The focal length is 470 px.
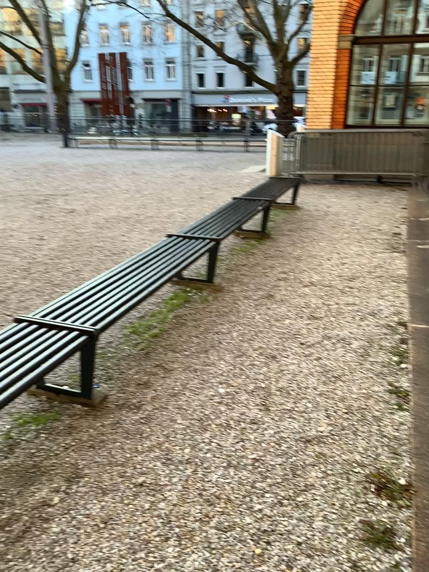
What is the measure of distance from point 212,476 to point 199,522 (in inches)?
10.7

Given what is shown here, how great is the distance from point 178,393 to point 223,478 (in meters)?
0.75

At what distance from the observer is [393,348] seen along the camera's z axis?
3.34 meters

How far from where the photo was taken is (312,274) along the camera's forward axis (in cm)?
478

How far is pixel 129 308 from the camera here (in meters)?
4.01

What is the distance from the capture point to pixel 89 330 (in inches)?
105

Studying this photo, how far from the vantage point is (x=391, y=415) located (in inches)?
103

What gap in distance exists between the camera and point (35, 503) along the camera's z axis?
2037mm

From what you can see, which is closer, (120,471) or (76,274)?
(120,471)

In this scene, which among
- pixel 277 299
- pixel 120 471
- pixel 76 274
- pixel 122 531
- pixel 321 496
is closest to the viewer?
pixel 122 531

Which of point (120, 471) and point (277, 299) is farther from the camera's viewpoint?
point (277, 299)

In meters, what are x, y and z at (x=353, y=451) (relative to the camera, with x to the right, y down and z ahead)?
(0.69, 0.85, 2.34)

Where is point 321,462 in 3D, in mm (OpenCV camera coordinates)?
(517, 874, 2264)

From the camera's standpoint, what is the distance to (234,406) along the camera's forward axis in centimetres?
269

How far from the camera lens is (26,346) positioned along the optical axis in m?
2.43

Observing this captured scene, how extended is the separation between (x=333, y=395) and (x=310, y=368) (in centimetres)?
31

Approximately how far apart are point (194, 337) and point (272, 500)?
5.28ft

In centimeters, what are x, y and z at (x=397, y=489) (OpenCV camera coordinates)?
(81, 93, 209)

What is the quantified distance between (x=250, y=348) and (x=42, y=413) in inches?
55.8

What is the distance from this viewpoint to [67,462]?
2270mm

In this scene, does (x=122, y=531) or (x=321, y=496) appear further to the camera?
(x=321, y=496)

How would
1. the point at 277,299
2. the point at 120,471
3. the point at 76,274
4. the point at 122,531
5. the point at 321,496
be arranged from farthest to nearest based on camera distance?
the point at 76,274
the point at 277,299
the point at 120,471
the point at 321,496
the point at 122,531

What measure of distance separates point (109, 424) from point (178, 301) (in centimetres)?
172
